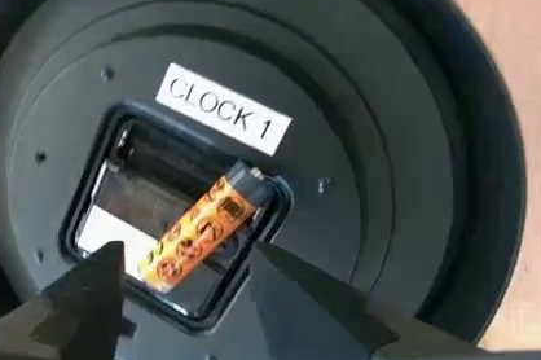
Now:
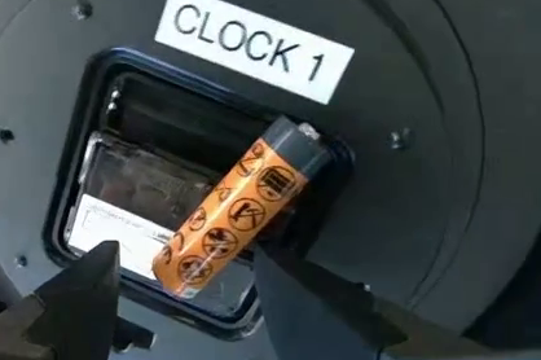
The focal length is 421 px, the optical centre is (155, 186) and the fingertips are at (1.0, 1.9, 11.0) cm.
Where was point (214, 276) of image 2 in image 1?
[184, 276]
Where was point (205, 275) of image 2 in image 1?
[177, 274]
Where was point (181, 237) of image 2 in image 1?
[162, 244]
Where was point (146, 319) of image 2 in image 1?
[132, 312]
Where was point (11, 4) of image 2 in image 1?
[57, 64]
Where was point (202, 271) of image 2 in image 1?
[175, 271]
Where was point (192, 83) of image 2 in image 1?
[178, 132]
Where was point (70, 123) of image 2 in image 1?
[89, 152]
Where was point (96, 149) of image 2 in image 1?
[105, 173]
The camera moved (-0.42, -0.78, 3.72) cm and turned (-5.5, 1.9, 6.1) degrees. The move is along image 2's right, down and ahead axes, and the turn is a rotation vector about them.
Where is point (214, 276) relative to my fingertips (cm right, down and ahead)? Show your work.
Match in image 1: (184, 276)
Lens distortion: small
Without the rotation = (184, 276) rotated by (5.5, -1.9, -6.1) degrees = (177, 232)
Parallax in y = 232 - 276 = -44 px
Pixels from centre = 232 - 186 = 46 px
Depth = (focal length × move down - pixels from centre × move ahead) / parallax = (421 × (-0.78) - 46 × 3.72) / (-44) = (-328.38 - 171.12) / (-44) = -499.5 / (-44) = 11.4 cm
Right of the camera = (x - centre x) × depth / focal length = (214 - 155) × 11.4 / 421 = 1.6 cm
Down from the camera = (y - centre y) × depth / focal length = (276 - 186) × 11.4 / 421 = 2.4 cm
Offset = (right, down, depth) - fingertips = (1.6, 2.4, 11.4) - (1.0, 1.9, 11.0) = (0.6, 0.5, 0.4) cm
Between the fingers? yes
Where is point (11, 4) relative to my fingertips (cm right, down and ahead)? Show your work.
Match in image 1: (57, 64)
Lens distortion: small
Without the rotation = (57, 64) rotated by (5.5, -1.9, -6.1) degrees = (24, 30)
Parallax in y = 30 - 4 = 26 px
Pixels from centre = 30 - 186 = -156 px
Depth = (focal length × move down - pixels from centre × move ahead) / parallax = (421 × (-0.78) - (-156) × 3.72) / 26 = (-328.38 - (-580.32)) / 26 = 251.94 / 26 = 9.7 cm
Right of the camera = (x - centre x) × depth / focal length = (11 - 155) × 9.7 / 421 = -3.3 cm
Down from the camera = (y - centre y) × depth / focal length = (4 - 186) × 9.7 / 421 = -4.2 cm
Offset = (right, down, depth) - fingertips = (-3.3, -4.2, 9.7) - (1.0, 1.9, 11.0) = (-4.3, -6.1, -1.3) cm
Between the fingers? no
